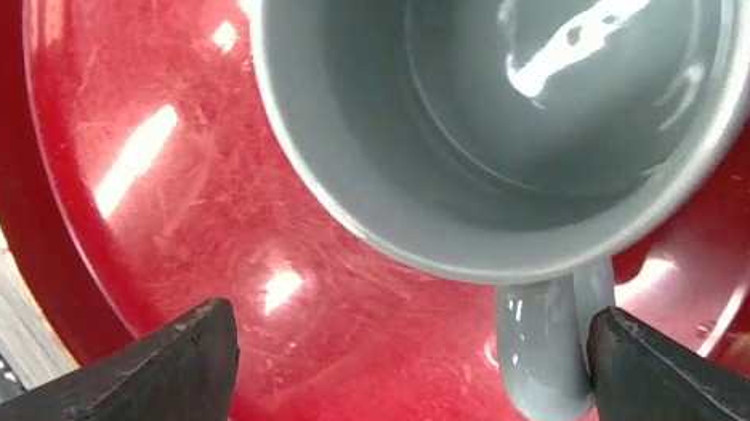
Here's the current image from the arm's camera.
The red tray at pixel (x=156, y=212) sits 16.6 cm from the gripper's fingertips.
The gap between the jaw tips and the handle at pixel (x=544, y=309) is about 2.9 cm.
Relative to the gripper, the grey-blue cup at pixel (x=520, y=13) is on the right.
Along where the gripper points, the separation between its tips and the grey-blue cup at pixel (x=520, y=13) is 7.8 cm.
